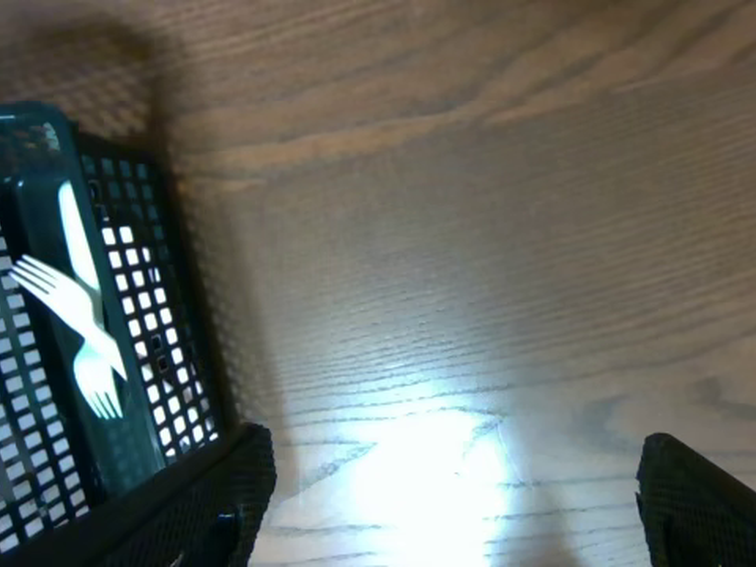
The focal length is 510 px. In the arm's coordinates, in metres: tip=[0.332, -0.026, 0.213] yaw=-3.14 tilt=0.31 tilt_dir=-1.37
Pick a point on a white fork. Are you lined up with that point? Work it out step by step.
White fork: pixel (44, 282)
Spot straight below the gripper: (476, 293)
Gap right in the image ≈ -0.271 m
Gap up in the image ≈ 0.004 m
Image right, in the arm's axes = (cos(yaw), sin(yaw)) = (cos(-3.14), sin(-3.14)) = (-1.000, -0.002)
Image up, in the arm's axes = (-sin(yaw), cos(yaw)) = (0.002, -1.000)
Move = gap right * image right + gap up * image up = -0.271 * (-1.000, -0.002) + 0.004 * (0.002, -1.000) = (0.271, -0.003) m
Target = tip + move = (0.332, -0.026) + (0.271, -0.003) = (0.603, -0.029) m
Length of the move = sqrt(0.271^2 + (-0.003)^2) = 0.271 m
Lined up (within 0.02 m)? 0.271 >= 0.02, so no
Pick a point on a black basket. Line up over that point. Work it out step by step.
Black basket: pixel (44, 459)
Spot straight below the gripper: (476, 293)
Gap right in the image ≈ -0.269 m
Gap up in the image ≈ -0.106 m
Image right, in the arm's axes = (cos(yaw), sin(yaw)) = (cos(-3.14), sin(-3.14)) = (-1.000, -0.002)
Image up, in the arm's axes = (-sin(yaw), cos(yaw)) = (0.002, -1.000)
Move = gap right * image right + gap up * image up = -0.269 * (-1.000, -0.002) + (-0.106) * (0.002, -1.000) = (0.269, 0.107) m
Target = tip + move = (0.332, -0.026) + (0.269, 0.107) = (0.601, 0.081) m
Length of the move = sqrt(0.269^2 + 0.107^2) = 0.289 m
Already lined up (within 0.02 m)? 0.289 >= 0.02, so no
